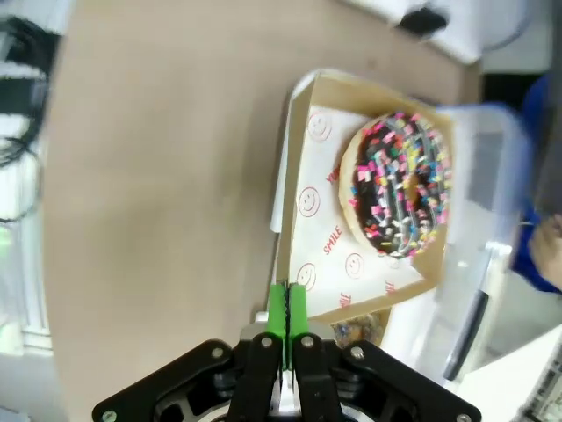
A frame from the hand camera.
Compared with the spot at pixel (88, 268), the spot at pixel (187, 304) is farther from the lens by 0.048 metres.
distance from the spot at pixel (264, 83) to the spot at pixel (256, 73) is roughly 0.014 metres
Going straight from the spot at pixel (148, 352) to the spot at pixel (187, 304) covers 0.083 metres.
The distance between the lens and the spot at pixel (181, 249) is 0.331 metres.
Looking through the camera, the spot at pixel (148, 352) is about 0.342 metres away.
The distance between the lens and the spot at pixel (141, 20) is 0.261 metres.
